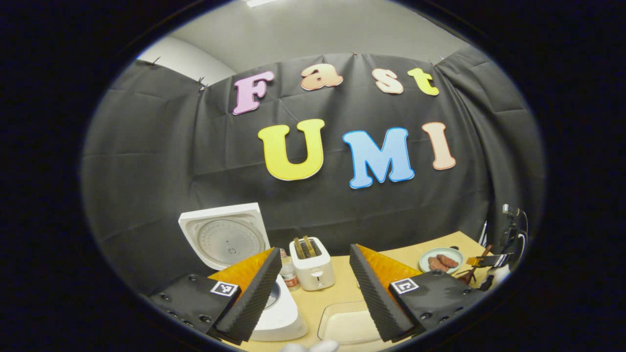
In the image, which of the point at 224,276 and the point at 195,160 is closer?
the point at 224,276

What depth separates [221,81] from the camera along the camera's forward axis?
2.866 feet

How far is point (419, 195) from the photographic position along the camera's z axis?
2.421 ft

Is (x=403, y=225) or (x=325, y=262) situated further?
(x=403, y=225)

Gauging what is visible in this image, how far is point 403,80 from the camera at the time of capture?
72.3 cm

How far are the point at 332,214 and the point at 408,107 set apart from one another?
0.854 meters

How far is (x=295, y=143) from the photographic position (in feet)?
2.715

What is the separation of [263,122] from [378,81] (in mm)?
781

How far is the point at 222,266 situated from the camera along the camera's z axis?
403 mm

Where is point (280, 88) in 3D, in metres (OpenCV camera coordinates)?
(-0.211, -0.647, 0.838)

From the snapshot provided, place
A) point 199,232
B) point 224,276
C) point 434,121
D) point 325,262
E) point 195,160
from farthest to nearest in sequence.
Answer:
point 195,160, point 434,121, point 325,262, point 199,232, point 224,276

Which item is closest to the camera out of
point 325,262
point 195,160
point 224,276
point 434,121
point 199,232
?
point 224,276

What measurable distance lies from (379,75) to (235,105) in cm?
98.9

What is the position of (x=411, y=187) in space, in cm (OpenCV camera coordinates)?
(54.3, 6.1, 74.6)

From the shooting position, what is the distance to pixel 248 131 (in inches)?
33.13

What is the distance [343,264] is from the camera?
2.113 ft

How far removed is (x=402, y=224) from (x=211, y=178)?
47.37 inches

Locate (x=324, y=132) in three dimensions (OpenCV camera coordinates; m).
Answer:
(0.057, -0.273, 0.808)

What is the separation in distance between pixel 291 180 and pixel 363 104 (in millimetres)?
640

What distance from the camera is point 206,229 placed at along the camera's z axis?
0.351 m

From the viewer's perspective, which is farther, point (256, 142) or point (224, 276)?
point (256, 142)

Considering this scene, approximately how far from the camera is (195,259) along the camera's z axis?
25.42 inches

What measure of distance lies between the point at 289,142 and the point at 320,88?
43.6cm
